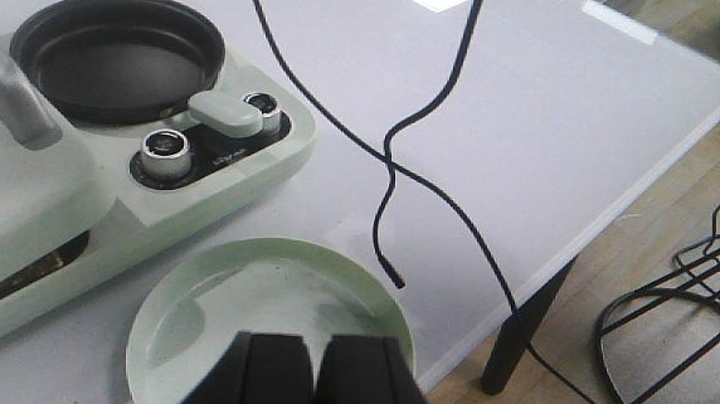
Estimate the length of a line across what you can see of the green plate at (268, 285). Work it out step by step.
Real span ≈ 17.9 cm
Edge pixels: (127, 347), (387, 291)
Apparent span = √((387 - 127)² + (347 - 291)²) = 266 px
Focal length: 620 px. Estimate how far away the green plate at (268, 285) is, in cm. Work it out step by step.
Depth = focal length × real span / apparent span = 620 × 17.9 / 266 = 41.7 cm
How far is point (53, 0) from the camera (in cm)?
67.6
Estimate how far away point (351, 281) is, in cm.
45.2
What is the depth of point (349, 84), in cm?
63.4
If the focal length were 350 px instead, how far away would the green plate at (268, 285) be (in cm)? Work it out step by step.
Depth = focal length × real span / apparent span = 350 × 17.9 / 266 = 23.6 cm
